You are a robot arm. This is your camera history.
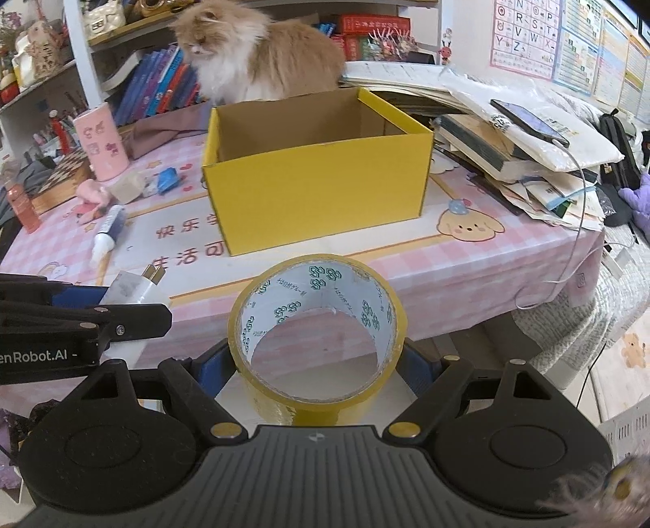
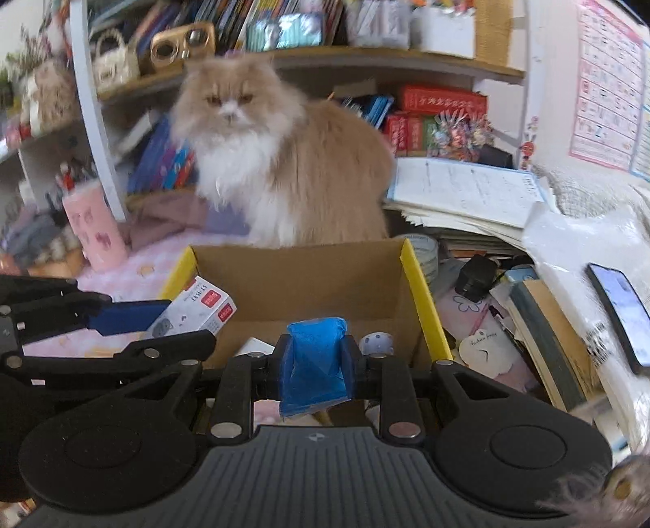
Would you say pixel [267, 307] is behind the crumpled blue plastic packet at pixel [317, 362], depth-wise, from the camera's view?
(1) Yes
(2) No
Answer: (1)
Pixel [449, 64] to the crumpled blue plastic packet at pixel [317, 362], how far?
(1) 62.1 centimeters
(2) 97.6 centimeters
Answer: (1)
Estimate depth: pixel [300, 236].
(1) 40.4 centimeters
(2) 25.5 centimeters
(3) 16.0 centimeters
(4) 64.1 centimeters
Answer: (1)
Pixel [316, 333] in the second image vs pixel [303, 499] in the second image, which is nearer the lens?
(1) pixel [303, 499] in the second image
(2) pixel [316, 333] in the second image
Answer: (1)
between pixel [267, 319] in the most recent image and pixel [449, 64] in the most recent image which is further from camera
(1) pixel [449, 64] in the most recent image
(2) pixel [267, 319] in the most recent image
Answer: (1)
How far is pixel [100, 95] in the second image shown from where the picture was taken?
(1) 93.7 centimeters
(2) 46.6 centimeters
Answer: (2)
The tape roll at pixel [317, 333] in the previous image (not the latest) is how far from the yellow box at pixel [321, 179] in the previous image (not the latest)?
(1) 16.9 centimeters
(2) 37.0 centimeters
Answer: (1)
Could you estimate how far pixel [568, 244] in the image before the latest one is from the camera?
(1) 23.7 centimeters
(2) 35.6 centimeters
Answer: (2)
